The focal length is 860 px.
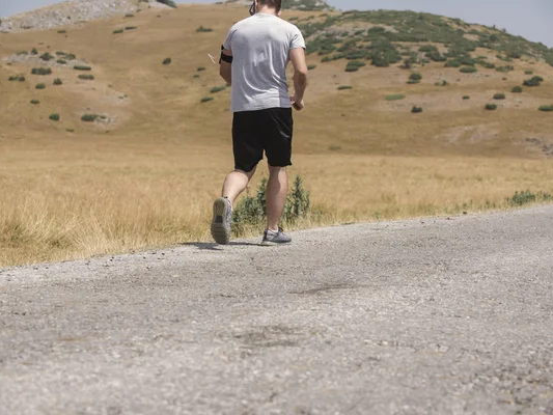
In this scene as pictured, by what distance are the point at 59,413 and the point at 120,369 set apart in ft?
1.72

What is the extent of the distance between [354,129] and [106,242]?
158 ft

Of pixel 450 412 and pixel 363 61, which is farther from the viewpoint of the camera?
pixel 363 61

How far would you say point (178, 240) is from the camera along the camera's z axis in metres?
9.75

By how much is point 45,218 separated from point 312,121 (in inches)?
1881

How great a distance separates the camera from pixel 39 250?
9.04 meters

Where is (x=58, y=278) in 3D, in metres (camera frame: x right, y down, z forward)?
(-1.40, 0.46, 5.55)

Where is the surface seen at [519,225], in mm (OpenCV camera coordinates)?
(2981, 223, 10584)

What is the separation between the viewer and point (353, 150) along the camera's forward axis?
51341mm

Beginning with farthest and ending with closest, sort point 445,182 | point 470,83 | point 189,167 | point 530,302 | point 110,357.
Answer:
point 470,83, point 189,167, point 445,182, point 530,302, point 110,357

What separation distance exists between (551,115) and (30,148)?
104 feet

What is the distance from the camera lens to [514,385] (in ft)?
10.3

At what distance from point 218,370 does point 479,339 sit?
1.34m

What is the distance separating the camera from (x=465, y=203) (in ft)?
55.0

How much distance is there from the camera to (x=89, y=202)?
1243cm

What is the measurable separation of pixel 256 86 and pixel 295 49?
47cm

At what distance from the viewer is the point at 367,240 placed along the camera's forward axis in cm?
840

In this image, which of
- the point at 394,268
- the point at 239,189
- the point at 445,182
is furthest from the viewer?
the point at 445,182

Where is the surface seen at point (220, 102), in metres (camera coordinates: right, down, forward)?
(-4.18, -7.86, 64.38)

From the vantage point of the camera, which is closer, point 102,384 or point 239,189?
point 102,384

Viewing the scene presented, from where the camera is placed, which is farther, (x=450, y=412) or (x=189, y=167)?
(x=189, y=167)

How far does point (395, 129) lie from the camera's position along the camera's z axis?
180 ft

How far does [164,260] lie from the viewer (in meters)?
6.52
